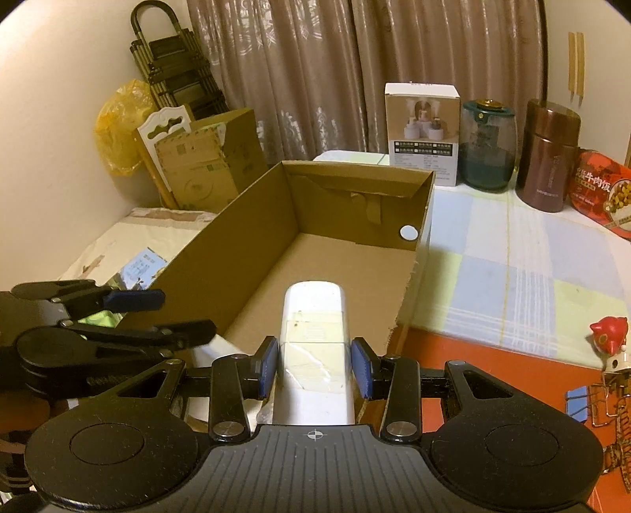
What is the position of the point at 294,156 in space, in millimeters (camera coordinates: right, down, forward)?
(-123, -721, 1741)

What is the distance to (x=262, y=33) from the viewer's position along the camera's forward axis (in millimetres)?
1193

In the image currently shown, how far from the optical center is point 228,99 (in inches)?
63.50

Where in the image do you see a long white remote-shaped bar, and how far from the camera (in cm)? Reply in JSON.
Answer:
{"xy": [314, 335], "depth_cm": 14.5}

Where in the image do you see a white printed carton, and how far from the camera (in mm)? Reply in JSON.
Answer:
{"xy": [421, 130], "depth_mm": 453}

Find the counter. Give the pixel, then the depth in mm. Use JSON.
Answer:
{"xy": [513, 277], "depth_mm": 337}

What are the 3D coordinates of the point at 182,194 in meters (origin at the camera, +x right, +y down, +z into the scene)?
(-0.603, -0.356, 1.228)

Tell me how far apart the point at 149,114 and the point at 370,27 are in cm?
109.3

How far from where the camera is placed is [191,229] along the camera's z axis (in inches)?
43.65

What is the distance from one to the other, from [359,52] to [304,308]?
1.41 meters

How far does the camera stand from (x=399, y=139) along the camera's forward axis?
18.83 inches

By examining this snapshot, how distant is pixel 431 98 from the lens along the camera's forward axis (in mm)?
405

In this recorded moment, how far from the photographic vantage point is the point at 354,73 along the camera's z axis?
1195 mm

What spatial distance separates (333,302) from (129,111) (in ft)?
4.82

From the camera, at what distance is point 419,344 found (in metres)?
0.30

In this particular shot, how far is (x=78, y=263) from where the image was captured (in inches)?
45.73

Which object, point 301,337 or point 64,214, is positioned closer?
point 301,337

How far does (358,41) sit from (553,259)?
126.5cm

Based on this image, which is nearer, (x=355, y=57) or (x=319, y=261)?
(x=319, y=261)

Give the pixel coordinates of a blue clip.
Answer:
(577,403)

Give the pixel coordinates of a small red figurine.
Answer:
(607, 335)

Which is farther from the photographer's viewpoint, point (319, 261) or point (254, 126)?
point (254, 126)
